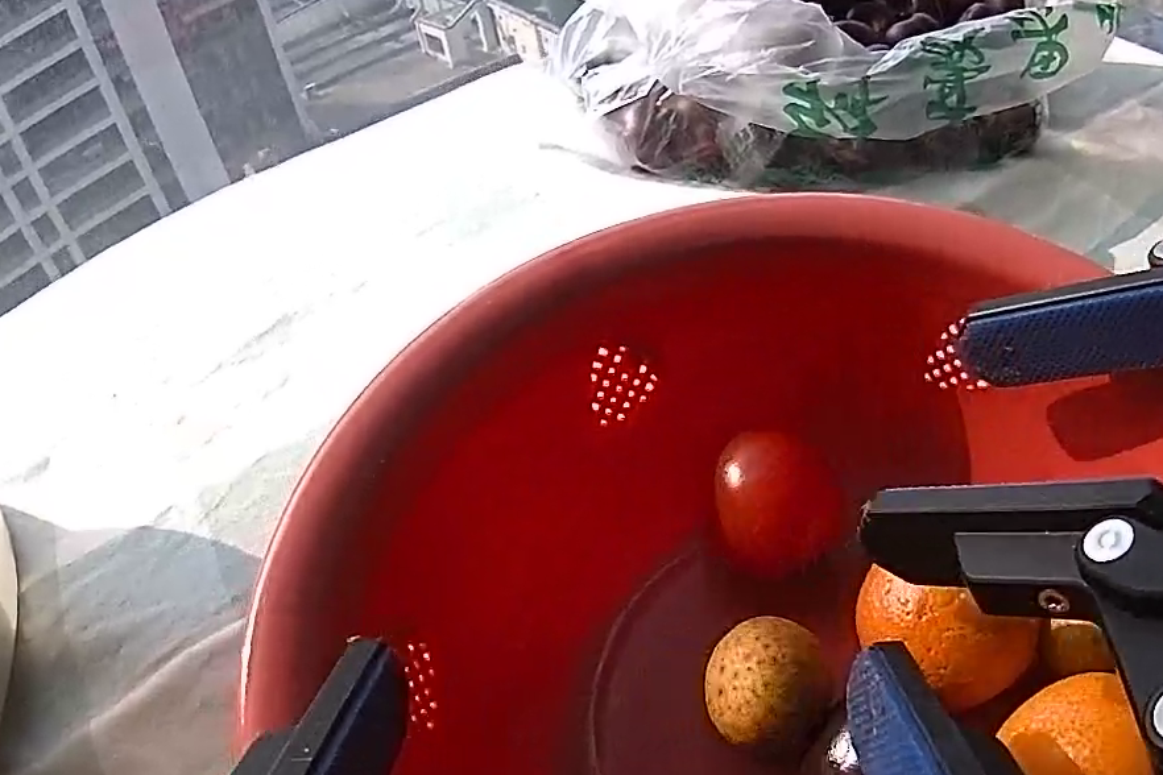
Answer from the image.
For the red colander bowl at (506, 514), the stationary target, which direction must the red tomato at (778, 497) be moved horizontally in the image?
left
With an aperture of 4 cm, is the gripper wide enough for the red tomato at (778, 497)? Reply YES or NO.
YES
